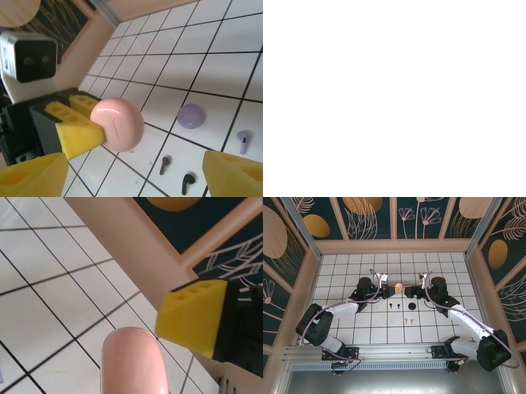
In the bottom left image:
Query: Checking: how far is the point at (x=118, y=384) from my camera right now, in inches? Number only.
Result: 2.9
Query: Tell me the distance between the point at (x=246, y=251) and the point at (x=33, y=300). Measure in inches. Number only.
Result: 18.8
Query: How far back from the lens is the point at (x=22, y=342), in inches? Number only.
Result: 12.4
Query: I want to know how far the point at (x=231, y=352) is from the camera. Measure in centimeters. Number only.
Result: 20.2
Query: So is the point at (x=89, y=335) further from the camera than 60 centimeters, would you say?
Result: No.
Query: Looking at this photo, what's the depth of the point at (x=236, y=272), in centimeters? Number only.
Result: 63.7
